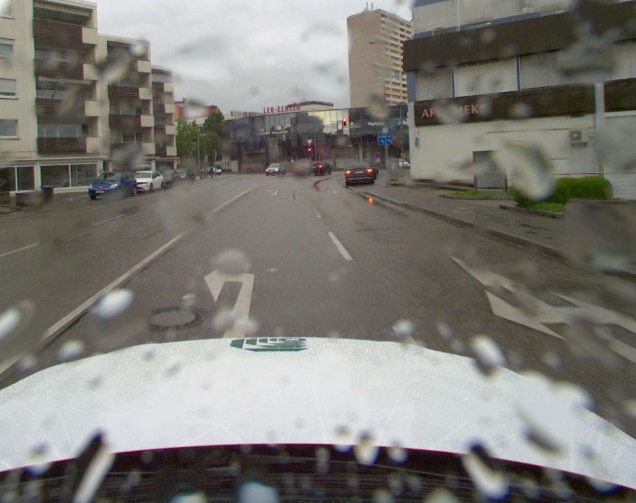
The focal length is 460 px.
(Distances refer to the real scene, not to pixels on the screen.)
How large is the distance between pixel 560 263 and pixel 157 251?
6.36m

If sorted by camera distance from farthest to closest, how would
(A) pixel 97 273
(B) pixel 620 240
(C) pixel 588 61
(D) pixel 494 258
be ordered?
1. (C) pixel 588 61
2. (B) pixel 620 240
3. (D) pixel 494 258
4. (A) pixel 97 273

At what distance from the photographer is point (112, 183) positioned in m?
24.2

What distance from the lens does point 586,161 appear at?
26724mm

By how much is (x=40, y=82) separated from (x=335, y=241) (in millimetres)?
32199

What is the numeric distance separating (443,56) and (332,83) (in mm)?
7710

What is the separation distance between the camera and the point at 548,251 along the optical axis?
8.28m

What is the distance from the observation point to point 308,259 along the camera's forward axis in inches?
294

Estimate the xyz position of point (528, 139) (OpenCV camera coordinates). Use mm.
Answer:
(11925, -6428, 27670)

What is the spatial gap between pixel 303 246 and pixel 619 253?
469 cm

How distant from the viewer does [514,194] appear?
12900 millimetres

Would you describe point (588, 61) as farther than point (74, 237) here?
Yes

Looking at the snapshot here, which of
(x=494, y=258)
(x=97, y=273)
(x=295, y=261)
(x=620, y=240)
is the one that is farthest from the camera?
(x=620, y=240)

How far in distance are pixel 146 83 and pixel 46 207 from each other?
29.1 m

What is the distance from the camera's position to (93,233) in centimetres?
1098

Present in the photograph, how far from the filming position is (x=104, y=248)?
8635mm

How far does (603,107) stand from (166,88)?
47492 mm

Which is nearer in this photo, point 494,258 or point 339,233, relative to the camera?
point 494,258

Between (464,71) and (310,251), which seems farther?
(464,71)

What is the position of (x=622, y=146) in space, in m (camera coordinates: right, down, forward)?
(15.77, -5.62, 25.89)

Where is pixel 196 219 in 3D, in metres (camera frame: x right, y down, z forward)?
(-3.40, -0.84, 12.50)

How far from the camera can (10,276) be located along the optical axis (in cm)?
653

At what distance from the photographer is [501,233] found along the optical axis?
9742mm
